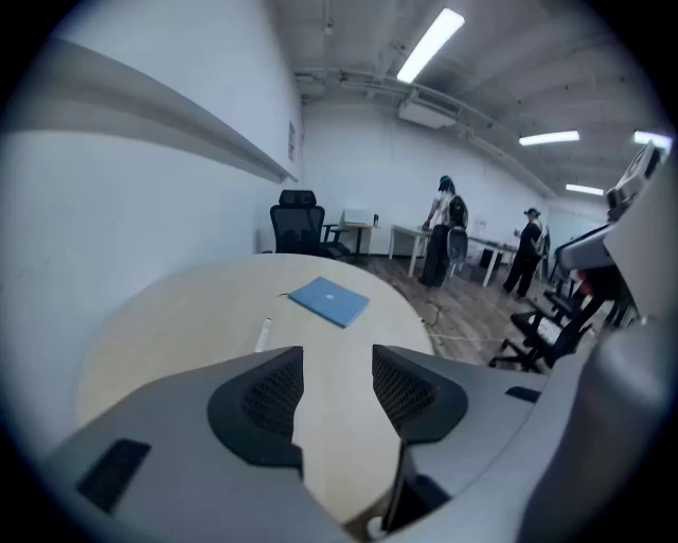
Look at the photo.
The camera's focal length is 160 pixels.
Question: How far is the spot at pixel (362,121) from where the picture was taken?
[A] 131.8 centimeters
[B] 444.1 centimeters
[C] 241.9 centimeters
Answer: C

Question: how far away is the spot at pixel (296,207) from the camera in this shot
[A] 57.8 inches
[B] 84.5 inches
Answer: A

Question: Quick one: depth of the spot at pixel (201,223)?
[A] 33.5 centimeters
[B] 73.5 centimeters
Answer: B

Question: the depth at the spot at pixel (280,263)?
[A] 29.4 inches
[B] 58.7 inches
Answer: A

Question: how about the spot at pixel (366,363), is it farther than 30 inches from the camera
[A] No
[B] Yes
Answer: A

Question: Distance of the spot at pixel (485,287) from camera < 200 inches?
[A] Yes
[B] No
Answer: A

